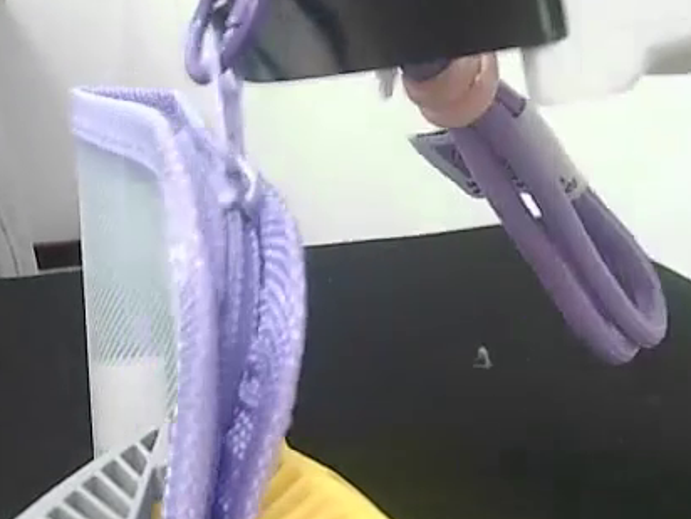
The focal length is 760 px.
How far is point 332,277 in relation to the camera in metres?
0.624

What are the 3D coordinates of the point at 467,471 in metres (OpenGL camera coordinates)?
(0.068, -0.118, -0.421)

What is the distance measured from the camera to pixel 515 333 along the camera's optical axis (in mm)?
569

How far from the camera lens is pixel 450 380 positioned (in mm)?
504

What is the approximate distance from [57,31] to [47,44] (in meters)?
0.039

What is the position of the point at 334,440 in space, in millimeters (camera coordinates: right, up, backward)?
(-6, -106, -436)

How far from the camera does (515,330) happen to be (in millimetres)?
574

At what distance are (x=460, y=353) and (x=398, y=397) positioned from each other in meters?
0.074

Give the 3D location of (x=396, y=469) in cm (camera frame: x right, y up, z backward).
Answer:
(2.9, -11.7, -41.8)

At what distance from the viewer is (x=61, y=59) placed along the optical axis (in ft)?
5.582

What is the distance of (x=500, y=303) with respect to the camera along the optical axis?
611 mm

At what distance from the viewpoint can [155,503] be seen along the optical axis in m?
0.111

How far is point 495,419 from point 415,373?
64mm

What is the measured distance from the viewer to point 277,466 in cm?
11.2

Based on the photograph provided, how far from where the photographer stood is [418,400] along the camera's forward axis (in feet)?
1.577
